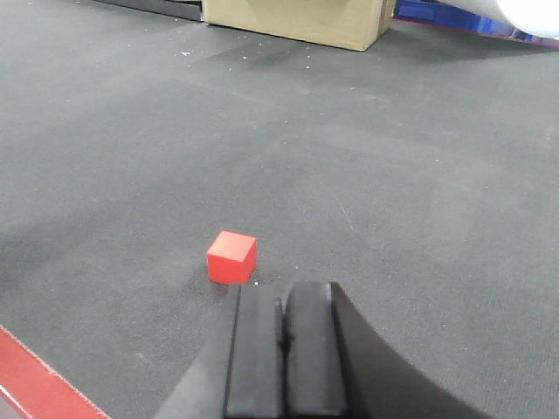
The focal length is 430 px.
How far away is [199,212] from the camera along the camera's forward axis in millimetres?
498

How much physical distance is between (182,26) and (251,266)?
36.66 inches

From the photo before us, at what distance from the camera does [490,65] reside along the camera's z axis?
93.8cm

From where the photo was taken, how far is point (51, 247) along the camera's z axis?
0.45 metres

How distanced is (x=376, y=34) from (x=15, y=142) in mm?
820

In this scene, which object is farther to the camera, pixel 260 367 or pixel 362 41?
pixel 362 41

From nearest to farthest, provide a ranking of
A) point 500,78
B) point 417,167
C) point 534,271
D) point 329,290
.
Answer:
point 329,290 < point 534,271 < point 417,167 < point 500,78

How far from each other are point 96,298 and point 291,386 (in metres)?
0.35

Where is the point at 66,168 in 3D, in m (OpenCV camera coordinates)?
(-0.278, -0.037, 0.573)

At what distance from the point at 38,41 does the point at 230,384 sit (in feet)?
3.77

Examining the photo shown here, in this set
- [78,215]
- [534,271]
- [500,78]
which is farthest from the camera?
[500,78]

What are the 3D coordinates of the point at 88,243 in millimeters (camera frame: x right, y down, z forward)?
(-197, 49, 452)

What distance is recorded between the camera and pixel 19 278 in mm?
411

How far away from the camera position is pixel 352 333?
0.10 meters

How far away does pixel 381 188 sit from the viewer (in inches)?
21.54

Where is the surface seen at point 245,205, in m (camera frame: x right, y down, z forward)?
(-0.039, 0.011, 0.510)

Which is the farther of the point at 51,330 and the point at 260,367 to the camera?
the point at 51,330

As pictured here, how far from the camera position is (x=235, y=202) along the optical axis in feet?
1.68

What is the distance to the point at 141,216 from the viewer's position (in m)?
0.49

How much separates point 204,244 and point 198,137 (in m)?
0.24

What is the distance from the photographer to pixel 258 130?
0.67m

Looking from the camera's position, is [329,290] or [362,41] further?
[362,41]

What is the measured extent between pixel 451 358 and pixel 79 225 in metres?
0.39
